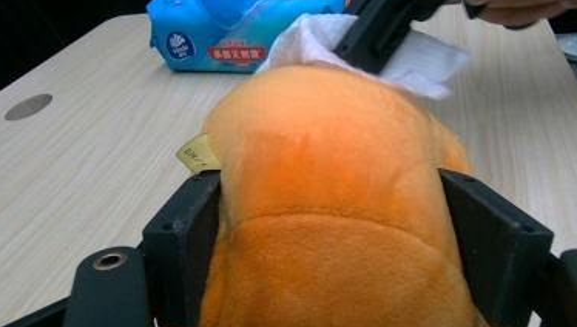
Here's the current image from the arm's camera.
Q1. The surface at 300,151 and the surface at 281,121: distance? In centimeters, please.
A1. 1.0

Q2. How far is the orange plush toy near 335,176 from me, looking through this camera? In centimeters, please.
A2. 7.4

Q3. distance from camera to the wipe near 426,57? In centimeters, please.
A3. 15.0

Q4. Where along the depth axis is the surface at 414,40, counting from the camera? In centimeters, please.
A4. 14.7

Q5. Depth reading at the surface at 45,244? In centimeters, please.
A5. 22.4

